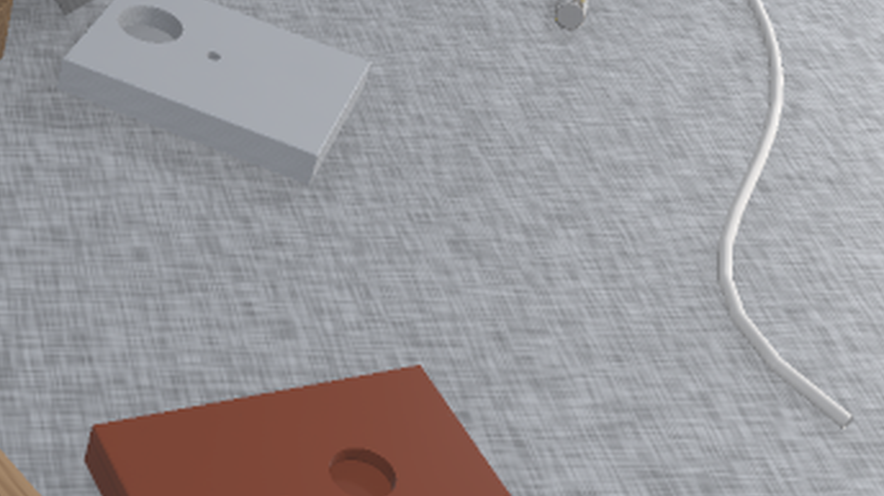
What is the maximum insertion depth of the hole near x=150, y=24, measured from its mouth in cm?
1.0
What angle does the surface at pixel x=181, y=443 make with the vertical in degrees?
90
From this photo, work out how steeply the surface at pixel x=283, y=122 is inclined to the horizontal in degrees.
0
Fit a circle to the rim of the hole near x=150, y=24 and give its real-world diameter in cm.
2.7
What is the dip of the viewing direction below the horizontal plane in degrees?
36
